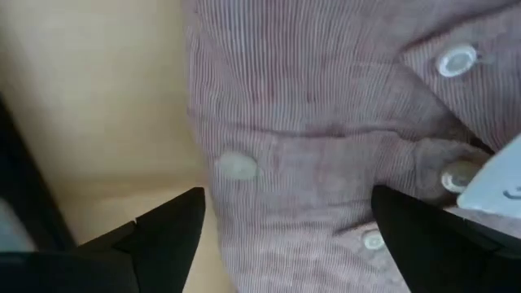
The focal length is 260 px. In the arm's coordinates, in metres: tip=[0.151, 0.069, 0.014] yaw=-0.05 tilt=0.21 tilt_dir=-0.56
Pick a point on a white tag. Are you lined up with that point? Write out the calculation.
White tag: pixel (491, 195)
Spot straight below the gripper: (286, 195)
Gap right in the image ≈ 0.055 m
Gap up in the image ≈ 0.017 m
Image right, in the arm's axes = (cos(yaw), sin(yaw)) = (cos(-0.05), sin(-0.05)) = (0.999, -0.050)
Image up, in the arm's axes = (-sin(yaw), cos(yaw)) = (0.050, 0.999)
Move = gap right · image right + gap up · image up = 0.055 · (0.999, -0.050) + 0.017 · (0.050, 0.999) = (0.056, 0.014) m
Target = tip + move = (0.151, 0.069) + (0.056, 0.014) = (0.207, 0.083) m
Length of the move = √(0.056² + 0.014²) = 0.058 m
Lined up (within 0.02 m)? 0.058 ≥ 0.02, so no
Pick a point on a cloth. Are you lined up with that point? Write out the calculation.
Cloth: pixel (322, 97)
Spot straight below the gripper: (286, 195)
Gap right in the image ≈ 0.008 m
Gap up in the image ≈ 0.043 m
Image right, in the arm's axes = (cos(yaw), sin(yaw)) = (cos(-0.05), sin(-0.05)) = (0.999, -0.050)
Image up, in the arm's axes = (-sin(yaw), cos(yaw)) = (0.050, 0.999)
Move = gap right · image right + gap up · image up = 0.008 · (0.999, -0.050) + 0.043 · (0.050, 0.999) = (0.010, 0.043) m
Target = tip + move = (0.151, 0.069) + (0.010, 0.043) = (0.161, 0.112) m
Length of the move = √(0.010² + 0.043²) = 0.044 m
Lined up (within 0.02 m)? 0.044 ≥ 0.02, so no
